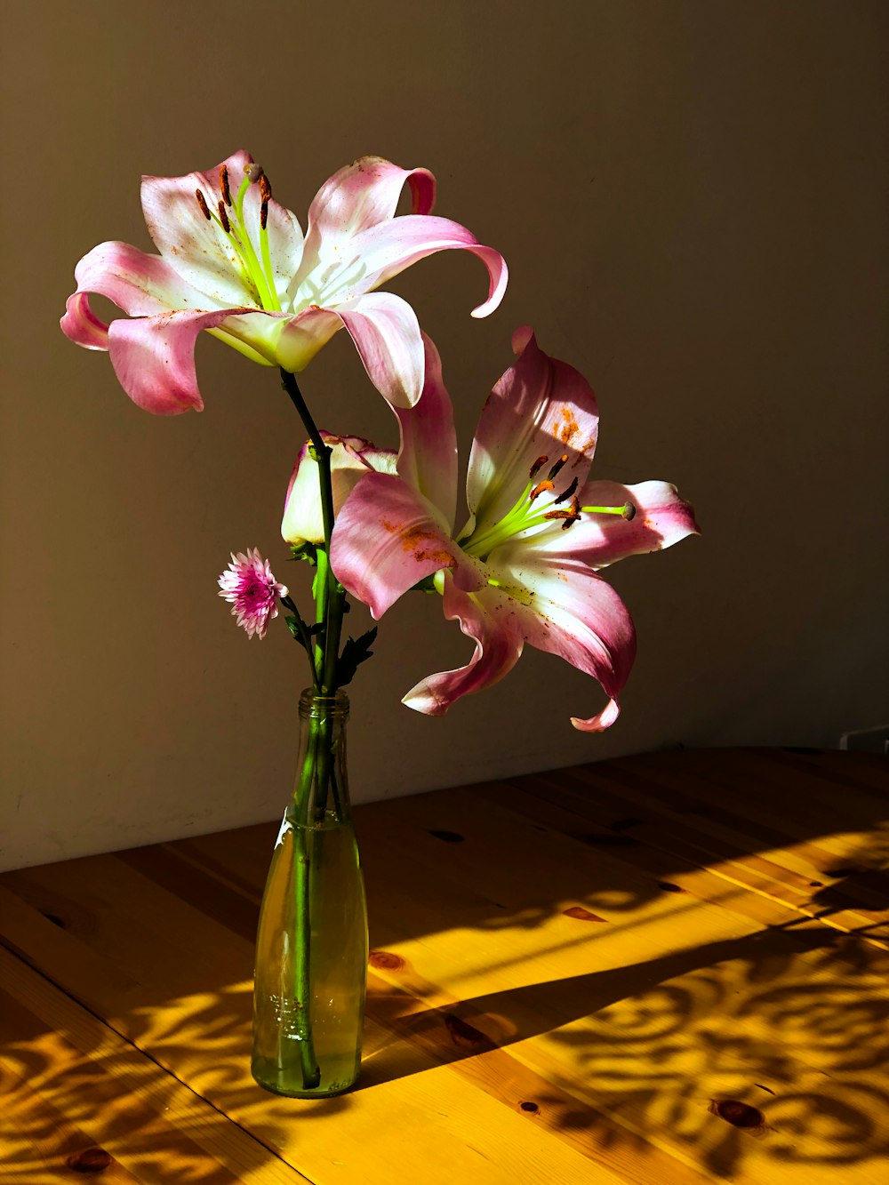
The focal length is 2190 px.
Q1. At what distance from the camera does the glass bottle vase located at (311, 924) appear? (Unit: centimeters)
A1. Around 106.0 cm.

Q2. Does the lily petal located at (530, 430) fall at a range of less than 70 cm from the camera?
A2. no

Q3. Work out how far the green stem located at (316, 732) is from the camera's viewpoint. (Unit: centimeters)
A3. It's roughly 105.0 cm from the lens.

Q4. From the camera, how far is the pink and white lily located at (268, 280)? (Unit: centimeters)
A4. 103.1 cm, roughly.

Q5. Distance of the bottle neck located at (322, 762) from the lens? (Unit: centimeters)
A5. I'd say 105.5 cm.

